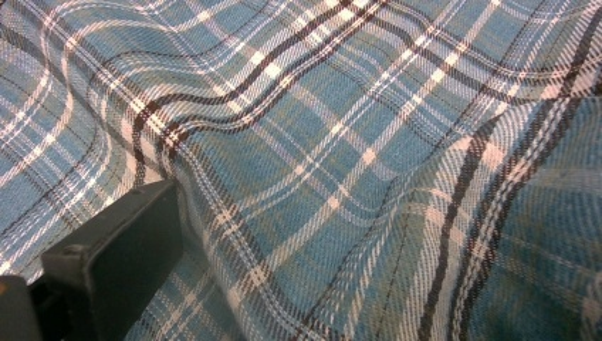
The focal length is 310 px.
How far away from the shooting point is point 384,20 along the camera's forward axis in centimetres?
14.0

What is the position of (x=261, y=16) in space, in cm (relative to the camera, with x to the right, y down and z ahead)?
(-1.7, -6.8, 13.6)

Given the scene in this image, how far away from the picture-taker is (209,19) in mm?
138

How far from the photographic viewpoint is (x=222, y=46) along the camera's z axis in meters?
0.133

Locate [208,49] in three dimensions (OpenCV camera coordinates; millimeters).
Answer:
(-40, -52, 133)

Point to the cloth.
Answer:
[439, 235]

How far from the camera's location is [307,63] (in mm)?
130

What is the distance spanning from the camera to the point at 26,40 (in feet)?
0.429

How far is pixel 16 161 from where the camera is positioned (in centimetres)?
10.9

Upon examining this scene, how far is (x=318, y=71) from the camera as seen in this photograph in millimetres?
129

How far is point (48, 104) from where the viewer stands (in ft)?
0.401
